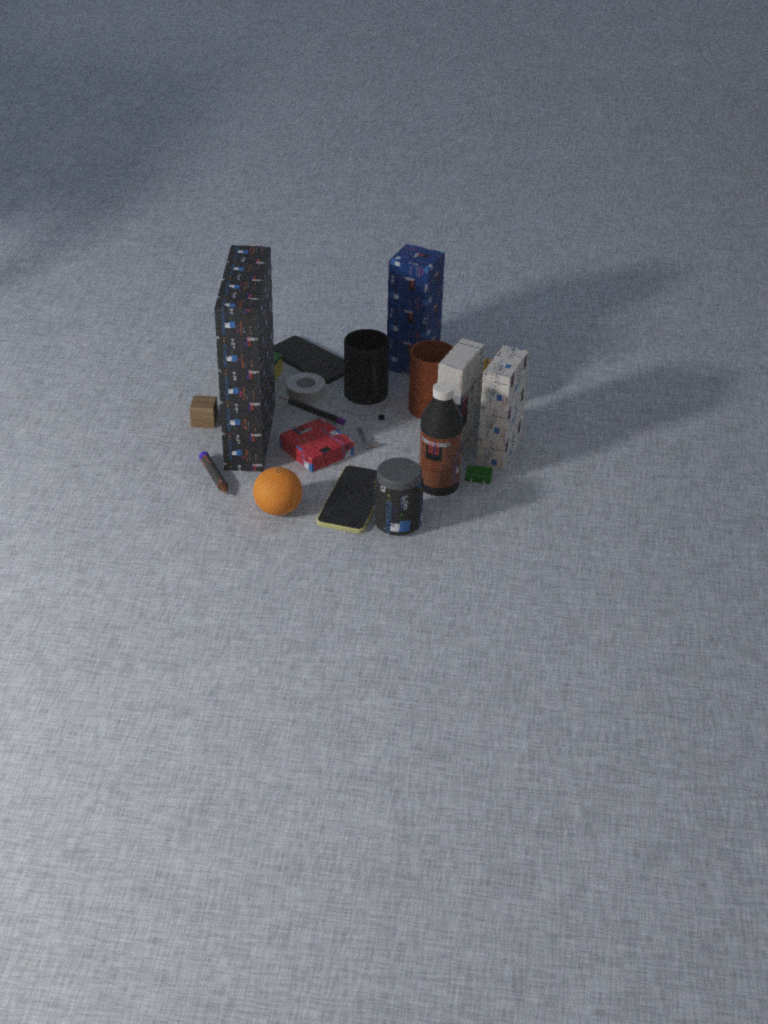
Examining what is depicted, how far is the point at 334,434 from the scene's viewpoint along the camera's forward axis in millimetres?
2184

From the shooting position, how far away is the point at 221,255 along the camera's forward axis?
2712 millimetres

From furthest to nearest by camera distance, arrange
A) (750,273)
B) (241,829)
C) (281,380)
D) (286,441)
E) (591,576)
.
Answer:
1. (750,273)
2. (281,380)
3. (286,441)
4. (591,576)
5. (241,829)

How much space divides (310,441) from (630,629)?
23.23 inches

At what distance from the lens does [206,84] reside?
3.428m

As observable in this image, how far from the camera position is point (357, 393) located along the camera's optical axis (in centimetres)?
229.1

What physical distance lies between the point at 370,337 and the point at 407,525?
425 mm

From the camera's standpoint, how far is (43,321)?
249.6 cm

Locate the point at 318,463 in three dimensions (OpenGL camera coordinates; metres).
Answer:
(-0.099, 0.074, -2.145)

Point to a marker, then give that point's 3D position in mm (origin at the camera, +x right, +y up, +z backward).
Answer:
(214, 472), at (-254, 59, -2116)

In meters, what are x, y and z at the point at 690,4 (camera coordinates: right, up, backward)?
(0.867, 1.436, -3.998)

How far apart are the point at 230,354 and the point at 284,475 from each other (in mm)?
189

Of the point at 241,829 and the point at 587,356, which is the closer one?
the point at 241,829

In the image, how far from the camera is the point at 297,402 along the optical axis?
7.493 feet

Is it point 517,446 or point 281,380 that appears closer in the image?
point 517,446

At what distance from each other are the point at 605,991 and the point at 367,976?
9.54 inches

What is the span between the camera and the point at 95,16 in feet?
12.509

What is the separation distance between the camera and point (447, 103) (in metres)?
3.361
